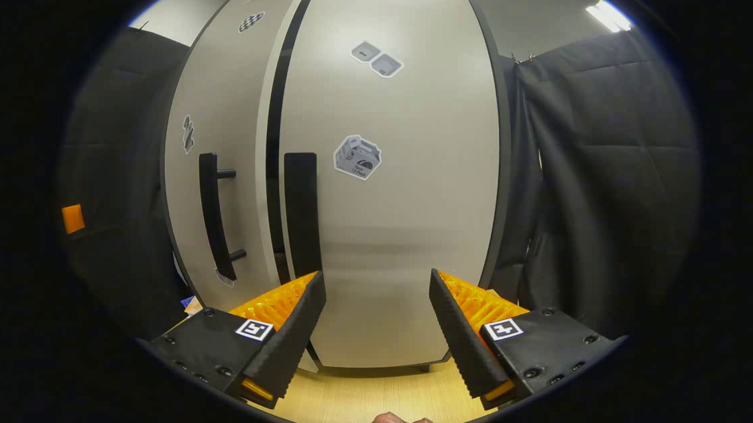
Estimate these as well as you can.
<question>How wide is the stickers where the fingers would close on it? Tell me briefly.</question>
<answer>That'd be about 44 millimeters.</answer>
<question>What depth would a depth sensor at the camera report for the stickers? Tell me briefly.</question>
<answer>That's 202 millimeters.</answer>
